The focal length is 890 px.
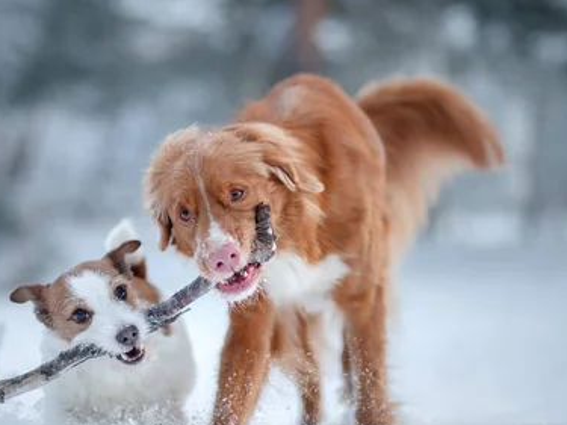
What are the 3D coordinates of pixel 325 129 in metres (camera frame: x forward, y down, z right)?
(3.87, -0.36, 0.18)

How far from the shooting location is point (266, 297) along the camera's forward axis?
3730 millimetres

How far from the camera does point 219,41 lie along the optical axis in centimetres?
1249

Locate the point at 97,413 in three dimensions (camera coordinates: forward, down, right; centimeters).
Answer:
(385, 88, -82)

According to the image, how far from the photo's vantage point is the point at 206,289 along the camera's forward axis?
332cm

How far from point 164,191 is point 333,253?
0.79 meters

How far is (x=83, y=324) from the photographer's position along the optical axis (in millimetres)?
3765

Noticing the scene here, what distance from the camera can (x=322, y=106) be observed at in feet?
13.1

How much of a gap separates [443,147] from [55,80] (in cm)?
857

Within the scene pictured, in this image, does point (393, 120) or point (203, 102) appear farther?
point (203, 102)

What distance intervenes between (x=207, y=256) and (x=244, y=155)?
46cm

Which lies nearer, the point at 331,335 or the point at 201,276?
the point at 201,276

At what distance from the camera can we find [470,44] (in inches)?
499

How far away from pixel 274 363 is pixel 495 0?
9530 millimetres

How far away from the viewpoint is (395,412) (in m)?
4.04

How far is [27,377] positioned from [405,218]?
89.7 inches

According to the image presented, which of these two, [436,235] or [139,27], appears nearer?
[139,27]

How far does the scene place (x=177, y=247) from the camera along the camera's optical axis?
3527 mm

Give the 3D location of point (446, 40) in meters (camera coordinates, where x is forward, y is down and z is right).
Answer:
(12.69, -2.43, 2.30)

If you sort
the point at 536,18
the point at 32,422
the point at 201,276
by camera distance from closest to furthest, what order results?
the point at 201,276, the point at 32,422, the point at 536,18

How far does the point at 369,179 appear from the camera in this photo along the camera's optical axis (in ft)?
12.8

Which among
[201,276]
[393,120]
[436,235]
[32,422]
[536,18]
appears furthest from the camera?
[436,235]

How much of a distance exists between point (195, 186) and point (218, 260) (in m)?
0.33
